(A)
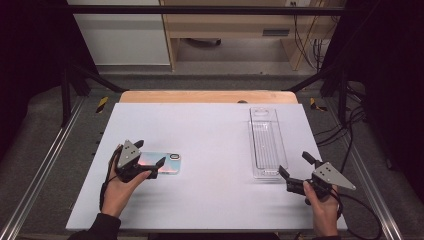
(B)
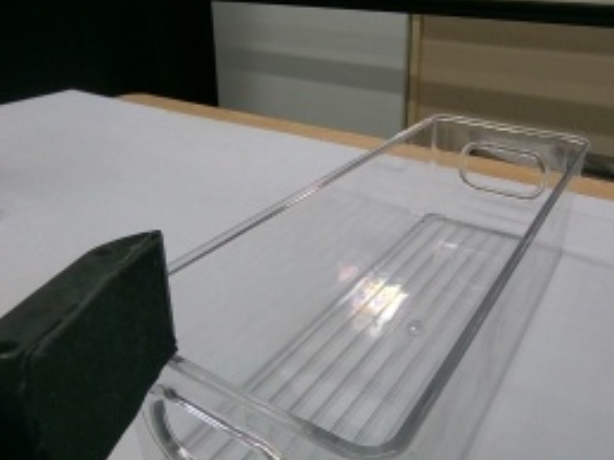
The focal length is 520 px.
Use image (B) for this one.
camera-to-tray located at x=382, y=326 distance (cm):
25.5
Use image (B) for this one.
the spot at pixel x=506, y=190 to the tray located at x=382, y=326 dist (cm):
13.2
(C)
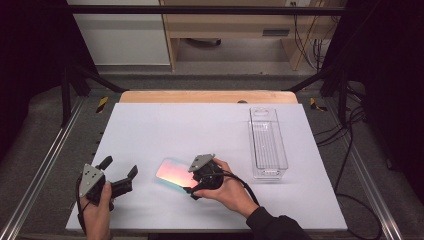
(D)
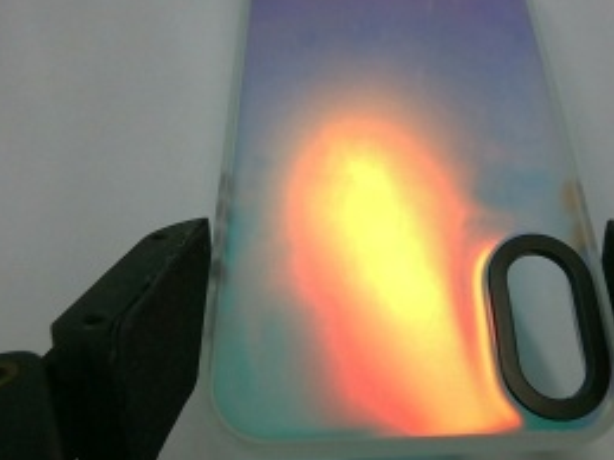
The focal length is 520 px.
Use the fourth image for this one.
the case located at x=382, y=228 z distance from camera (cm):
9.2
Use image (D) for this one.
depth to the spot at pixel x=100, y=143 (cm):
15.5
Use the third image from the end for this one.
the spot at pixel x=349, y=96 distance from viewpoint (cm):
165.0
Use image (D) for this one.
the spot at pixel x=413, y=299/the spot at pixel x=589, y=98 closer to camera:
spot at pixel x=413, y=299
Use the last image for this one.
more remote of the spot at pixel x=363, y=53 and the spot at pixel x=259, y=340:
spot at pixel x=363, y=53
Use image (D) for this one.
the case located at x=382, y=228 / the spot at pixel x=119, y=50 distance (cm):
12.2
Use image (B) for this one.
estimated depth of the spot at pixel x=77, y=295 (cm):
7.5
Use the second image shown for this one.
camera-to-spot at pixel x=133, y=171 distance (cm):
45.5
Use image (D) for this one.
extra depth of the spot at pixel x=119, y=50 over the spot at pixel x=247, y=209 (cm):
7.4
